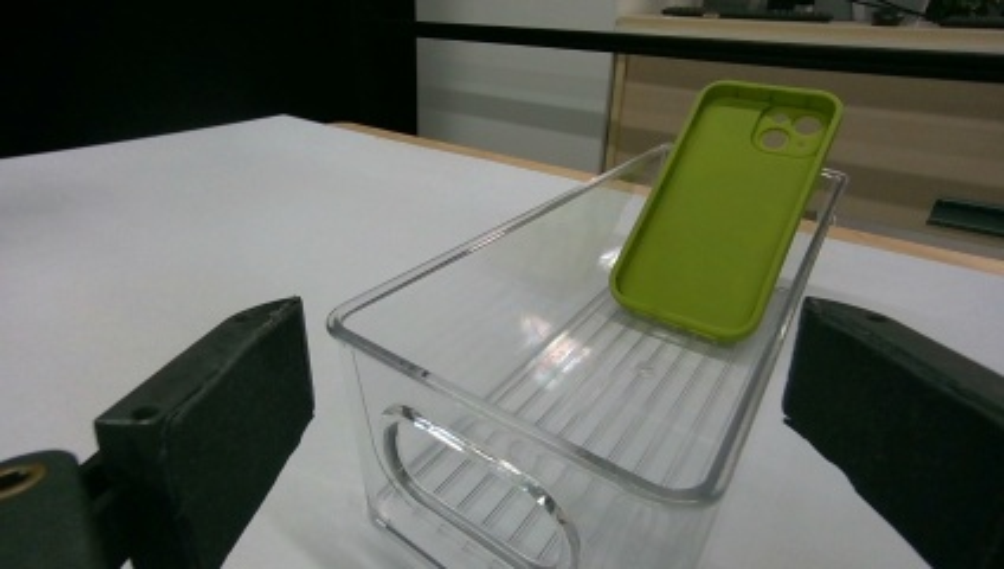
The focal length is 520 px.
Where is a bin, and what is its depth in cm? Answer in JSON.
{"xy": [569, 392], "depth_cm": 21.6}
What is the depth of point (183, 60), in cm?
121.5
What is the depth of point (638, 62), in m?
1.41
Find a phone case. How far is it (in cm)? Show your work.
Position in the image: (723, 214)
Endpoints: (659, 173), (795, 229)
Size in the image = sqrt((795 - 659)**2 + (229 - 173)**2) = 147 px
Real size ~ 7.5 cm
Depth = focal length * real size / size in the image = 520 * 7.5 / 147 = 26.5 cm
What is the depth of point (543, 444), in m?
0.10
